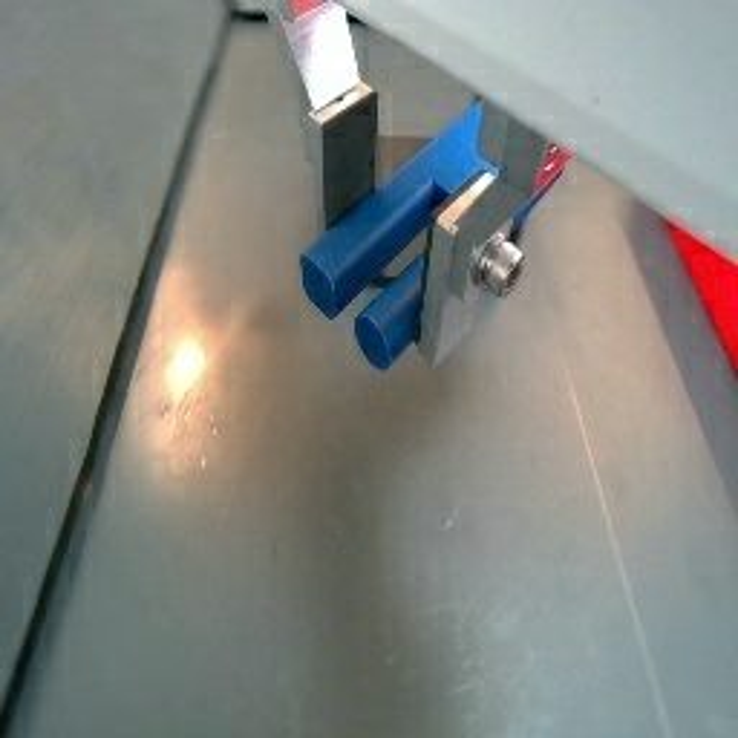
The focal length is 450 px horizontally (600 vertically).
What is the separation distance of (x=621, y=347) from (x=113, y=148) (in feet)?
1.070

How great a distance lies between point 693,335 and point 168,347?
30.9cm

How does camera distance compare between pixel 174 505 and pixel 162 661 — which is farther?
pixel 174 505

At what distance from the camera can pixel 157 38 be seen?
0.358 m

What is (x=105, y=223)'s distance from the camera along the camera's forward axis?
0.863 ft

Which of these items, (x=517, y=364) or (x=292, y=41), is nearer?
(x=292, y=41)

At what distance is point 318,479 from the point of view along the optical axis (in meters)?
0.220

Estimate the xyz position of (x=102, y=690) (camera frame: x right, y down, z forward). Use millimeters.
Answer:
(-101, 94, 175)

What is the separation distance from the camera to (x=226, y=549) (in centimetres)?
20.3

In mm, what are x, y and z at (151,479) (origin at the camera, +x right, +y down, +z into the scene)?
(-101, 39, 218)

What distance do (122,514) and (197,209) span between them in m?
0.173

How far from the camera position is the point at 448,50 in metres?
0.076

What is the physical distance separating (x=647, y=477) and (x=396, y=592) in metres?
0.135

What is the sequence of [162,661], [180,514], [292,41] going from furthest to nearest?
[180,514], [162,661], [292,41]

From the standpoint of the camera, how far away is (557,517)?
0.213 meters

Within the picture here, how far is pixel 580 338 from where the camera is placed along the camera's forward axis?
265mm

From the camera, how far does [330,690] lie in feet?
0.580

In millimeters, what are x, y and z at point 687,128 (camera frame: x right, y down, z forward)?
(41, -23, 55)

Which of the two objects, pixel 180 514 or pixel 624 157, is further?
pixel 180 514

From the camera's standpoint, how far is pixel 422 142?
34.8 cm

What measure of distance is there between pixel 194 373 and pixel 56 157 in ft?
0.404

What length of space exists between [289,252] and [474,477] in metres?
0.160

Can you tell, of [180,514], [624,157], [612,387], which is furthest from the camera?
[612,387]
